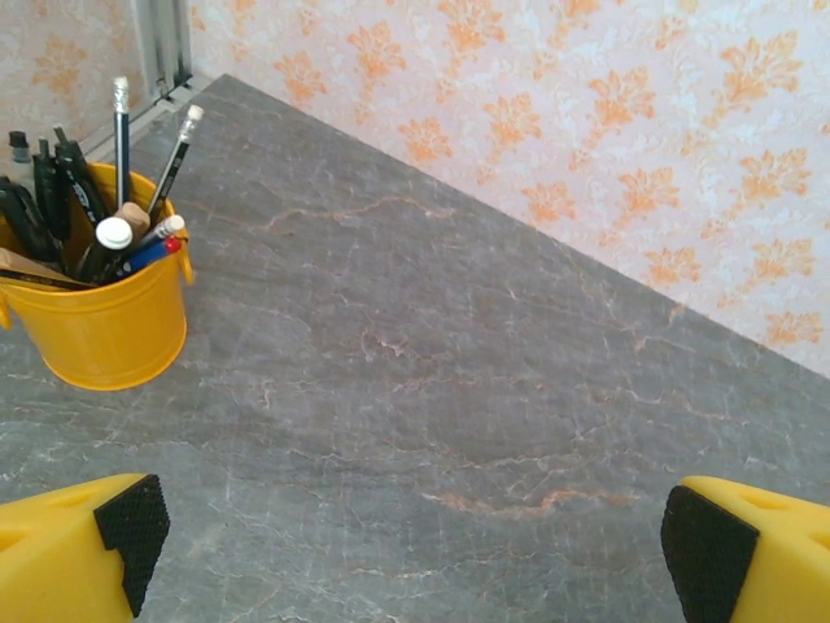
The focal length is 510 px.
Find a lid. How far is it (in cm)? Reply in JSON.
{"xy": [113, 232], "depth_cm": 24.6}
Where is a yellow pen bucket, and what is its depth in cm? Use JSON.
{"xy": [108, 338], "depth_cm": 29.2}
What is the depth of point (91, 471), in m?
0.311
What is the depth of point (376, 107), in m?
0.516
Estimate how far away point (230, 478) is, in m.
0.331
